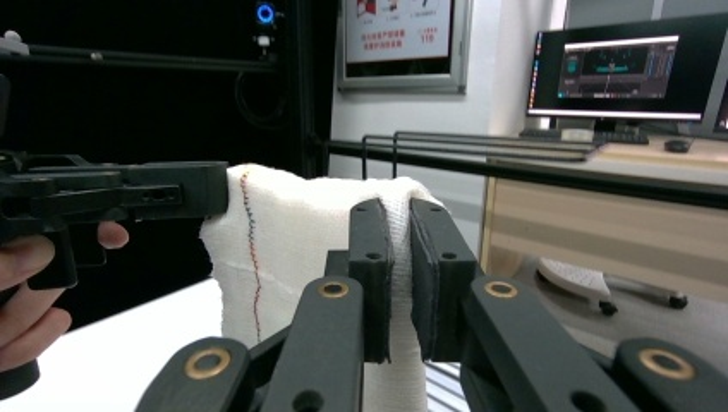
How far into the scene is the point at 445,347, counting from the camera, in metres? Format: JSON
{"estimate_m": 0.08}

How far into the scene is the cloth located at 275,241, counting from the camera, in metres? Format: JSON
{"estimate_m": 0.16}

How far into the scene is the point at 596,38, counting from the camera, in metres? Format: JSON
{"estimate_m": 1.45}

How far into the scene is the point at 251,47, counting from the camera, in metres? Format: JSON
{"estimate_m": 1.48}

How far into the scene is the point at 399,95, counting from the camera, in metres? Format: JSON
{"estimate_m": 1.59}

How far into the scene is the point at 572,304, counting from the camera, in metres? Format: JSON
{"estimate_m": 1.65}

